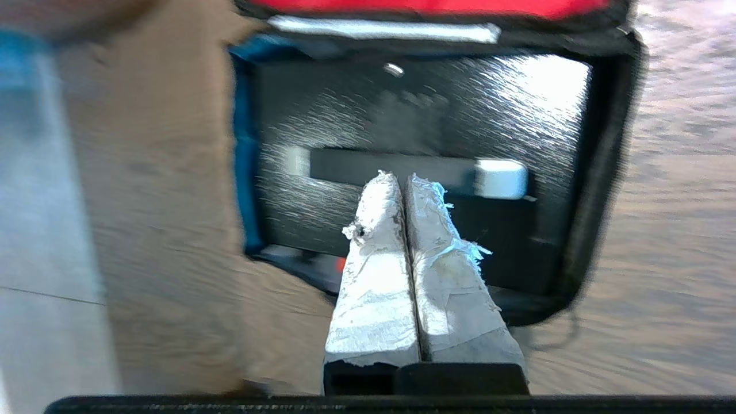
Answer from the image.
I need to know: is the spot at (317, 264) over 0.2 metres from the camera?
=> Yep.
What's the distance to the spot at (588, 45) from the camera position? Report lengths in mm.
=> 228 millimetres.
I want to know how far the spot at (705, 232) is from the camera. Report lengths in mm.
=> 343 millimetres.
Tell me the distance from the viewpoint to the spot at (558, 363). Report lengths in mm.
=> 419 millimetres.
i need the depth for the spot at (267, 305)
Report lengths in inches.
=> 22.3 inches.
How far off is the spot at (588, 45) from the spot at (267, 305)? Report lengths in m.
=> 0.513 metres.
